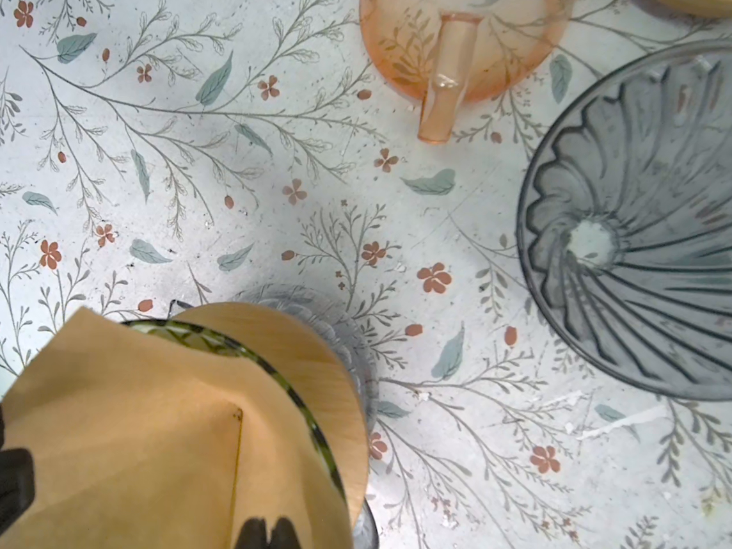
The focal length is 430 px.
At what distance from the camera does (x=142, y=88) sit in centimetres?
26.6

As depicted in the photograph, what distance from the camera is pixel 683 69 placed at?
0.177m

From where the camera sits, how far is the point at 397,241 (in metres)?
0.257

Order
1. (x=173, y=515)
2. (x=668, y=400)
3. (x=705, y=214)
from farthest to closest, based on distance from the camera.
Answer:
(x=668, y=400) > (x=705, y=214) > (x=173, y=515)

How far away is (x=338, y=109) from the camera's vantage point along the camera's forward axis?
0.857ft

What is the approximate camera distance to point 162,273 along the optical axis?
0.261 m

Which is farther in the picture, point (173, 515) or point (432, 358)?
point (432, 358)

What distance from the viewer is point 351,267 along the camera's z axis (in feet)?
0.842

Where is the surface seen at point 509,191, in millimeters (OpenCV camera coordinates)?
(73, -41, 257)

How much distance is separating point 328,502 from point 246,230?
0.642 feet

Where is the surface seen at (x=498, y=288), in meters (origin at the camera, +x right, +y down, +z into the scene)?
(0.068, 0.008, 0.255)

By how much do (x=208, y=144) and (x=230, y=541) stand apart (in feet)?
0.711

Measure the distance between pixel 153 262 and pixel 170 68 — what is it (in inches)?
4.68

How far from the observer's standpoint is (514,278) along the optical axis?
25.5 cm

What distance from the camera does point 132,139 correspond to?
0.265m

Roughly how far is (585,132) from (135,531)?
201 mm

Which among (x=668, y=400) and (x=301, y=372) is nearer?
(x=301, y=372)
